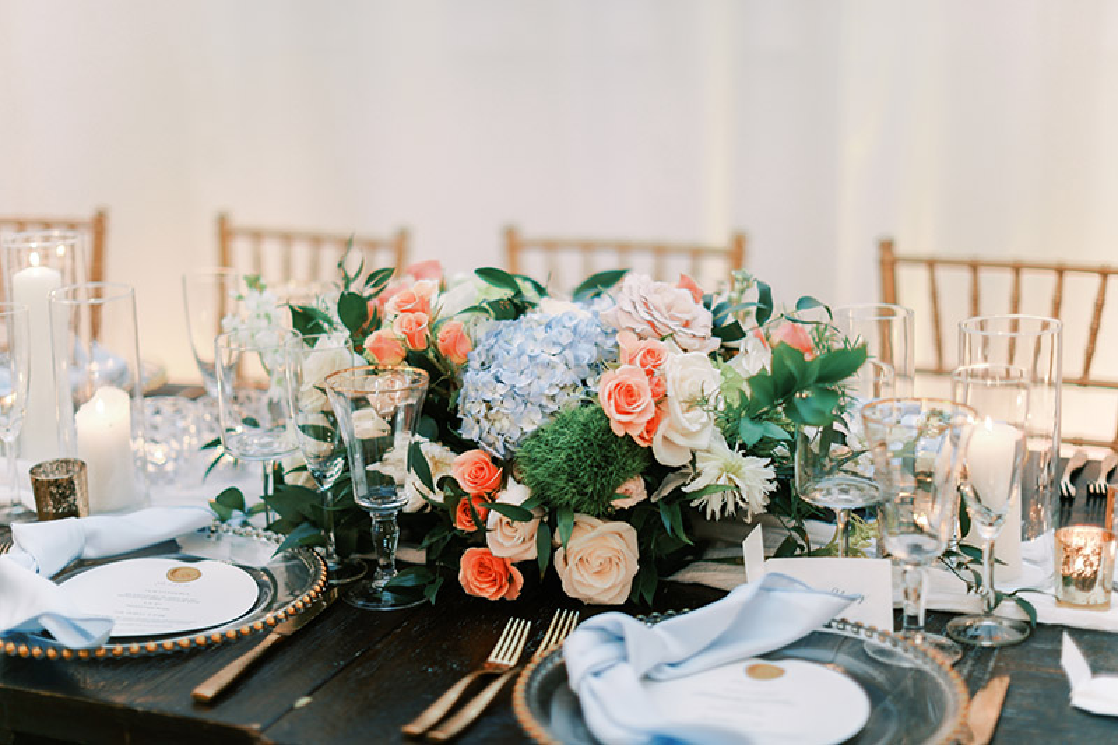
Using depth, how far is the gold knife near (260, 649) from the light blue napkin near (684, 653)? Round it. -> 34 centimetres
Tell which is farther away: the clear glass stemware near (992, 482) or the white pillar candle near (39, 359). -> the white pillar candle
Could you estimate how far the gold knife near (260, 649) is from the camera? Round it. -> 145 centimetres
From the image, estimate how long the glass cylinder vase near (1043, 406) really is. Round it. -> 21 centimetres
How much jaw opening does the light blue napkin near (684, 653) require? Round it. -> 10 centimetres
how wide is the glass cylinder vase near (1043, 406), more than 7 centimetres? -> yep
